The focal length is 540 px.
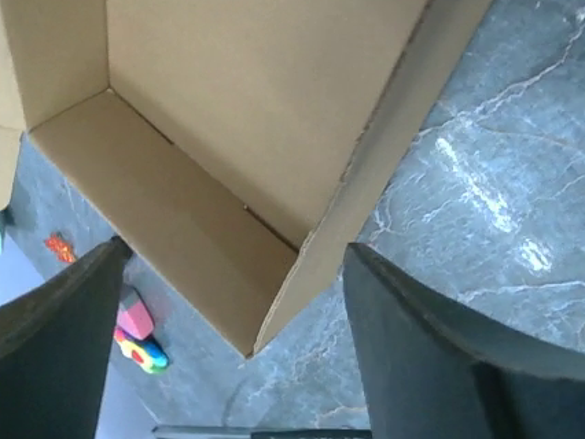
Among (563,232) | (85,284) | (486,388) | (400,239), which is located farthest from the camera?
(400,239)

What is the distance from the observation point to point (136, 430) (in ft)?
2.662

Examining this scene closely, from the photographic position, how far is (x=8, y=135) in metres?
0.288

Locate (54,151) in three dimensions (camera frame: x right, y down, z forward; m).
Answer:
(-0.132, -0.037, 0.284)

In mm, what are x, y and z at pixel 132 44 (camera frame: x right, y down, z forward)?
(-87, -95, 280)

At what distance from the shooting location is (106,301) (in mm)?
127

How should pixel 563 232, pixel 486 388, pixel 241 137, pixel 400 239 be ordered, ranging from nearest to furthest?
pixel 486 388
pixel 563 232
pixel 400 239
pixel 241 137

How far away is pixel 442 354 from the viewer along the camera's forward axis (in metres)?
0.082

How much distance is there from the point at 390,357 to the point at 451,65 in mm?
102

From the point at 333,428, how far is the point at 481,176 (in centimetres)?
26.0

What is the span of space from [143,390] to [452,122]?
0.637 m

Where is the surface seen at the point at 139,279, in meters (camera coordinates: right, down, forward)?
(-0.140, 0.054, 0.485)

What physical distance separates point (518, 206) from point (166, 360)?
1.459 ft

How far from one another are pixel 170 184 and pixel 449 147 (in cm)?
15.4

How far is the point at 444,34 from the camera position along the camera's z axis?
137mm

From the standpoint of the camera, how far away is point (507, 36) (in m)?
0.162

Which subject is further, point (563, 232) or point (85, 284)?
point (563, 232)

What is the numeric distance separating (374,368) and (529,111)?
10.0 cm

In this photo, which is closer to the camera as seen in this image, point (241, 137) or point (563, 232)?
point (563, 232)

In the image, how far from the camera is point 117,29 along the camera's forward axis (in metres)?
0.281

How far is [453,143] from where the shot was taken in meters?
0.196

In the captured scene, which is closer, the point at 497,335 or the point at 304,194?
the point at 497,335

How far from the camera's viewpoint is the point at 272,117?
0.243 metres
